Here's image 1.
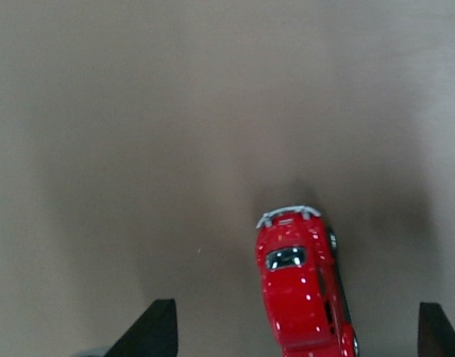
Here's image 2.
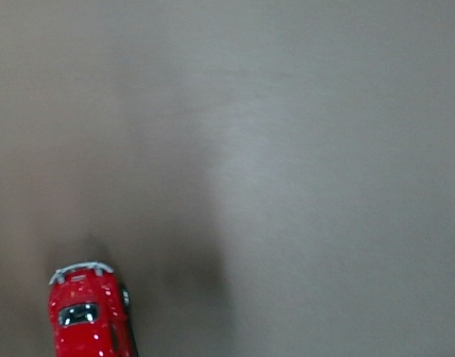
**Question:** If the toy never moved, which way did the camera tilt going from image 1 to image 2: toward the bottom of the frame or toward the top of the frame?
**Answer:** toward the top of the frame

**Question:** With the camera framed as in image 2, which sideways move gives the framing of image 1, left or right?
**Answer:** left

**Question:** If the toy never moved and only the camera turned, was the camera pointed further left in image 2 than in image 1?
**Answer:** no

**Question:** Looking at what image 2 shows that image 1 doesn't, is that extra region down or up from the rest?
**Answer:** up

